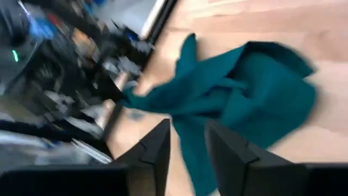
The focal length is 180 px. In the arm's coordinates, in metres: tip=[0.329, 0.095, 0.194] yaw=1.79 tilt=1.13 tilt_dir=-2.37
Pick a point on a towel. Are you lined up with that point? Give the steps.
Towel: at (238, 103)
Where the gripper would land if lowered vertically: (298, 164)
Offset right in the image ≈ -0.057 m
Offset up in the image ≈ 0.107 m
Image right, in the arm's axes = (cos(yaw), sin(yaw)) = (cos(1.79), sin(1.79)) = (-0.217, 0.976)
Image up, in the arm's axes = (-sin(yaw), cos(yaw)) = (-0.976, -0.217)
Move = offset right × image right + offset up × image up = -0.057 × (-0.217, 0.976) + 0.107 × (-0.976, -0.217) = (-0.092, -0.079) m
Target = tip + move = (0.329, 0.095) + (-0.092, -0.079) = (0.237, 0.016) m
Distance to move = √((-0.092)² + (-0.079)²) = 0.121 m
Lined up (within 0.02 m)? 0.121 ≥ 0.02, so no
